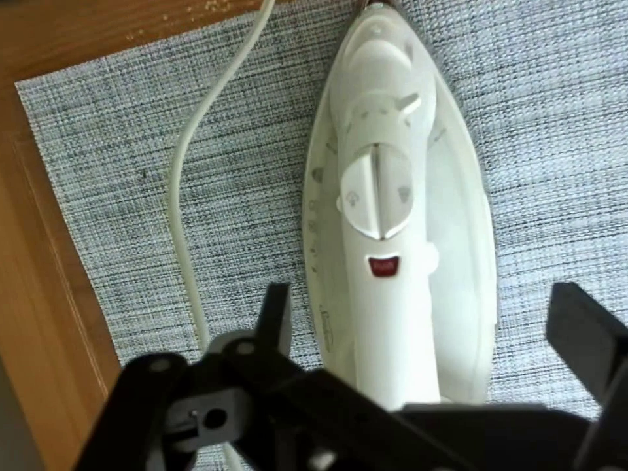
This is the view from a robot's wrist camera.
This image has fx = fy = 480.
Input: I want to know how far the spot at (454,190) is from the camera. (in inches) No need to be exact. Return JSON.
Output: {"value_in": 10}
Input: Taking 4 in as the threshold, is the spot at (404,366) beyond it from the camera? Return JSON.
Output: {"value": true}
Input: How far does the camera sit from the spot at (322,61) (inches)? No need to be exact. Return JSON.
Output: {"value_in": 11}
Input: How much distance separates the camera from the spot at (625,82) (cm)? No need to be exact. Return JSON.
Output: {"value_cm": 26}
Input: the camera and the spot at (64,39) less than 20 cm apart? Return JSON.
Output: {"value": false}
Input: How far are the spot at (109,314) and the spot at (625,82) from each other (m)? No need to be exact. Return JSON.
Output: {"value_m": 0.37}
